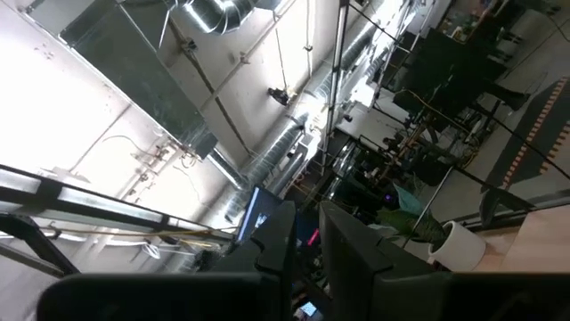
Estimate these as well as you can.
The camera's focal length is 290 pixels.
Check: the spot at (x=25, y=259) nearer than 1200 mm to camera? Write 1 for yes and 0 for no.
1
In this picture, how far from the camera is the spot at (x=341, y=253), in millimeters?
About 79 mm.
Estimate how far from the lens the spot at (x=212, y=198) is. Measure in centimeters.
About 434.5 cm.
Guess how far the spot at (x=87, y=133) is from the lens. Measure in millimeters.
About 2290 mm.
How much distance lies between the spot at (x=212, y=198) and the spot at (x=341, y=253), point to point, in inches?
About 174.3 in.
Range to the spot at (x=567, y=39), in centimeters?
About 351.3 cm.
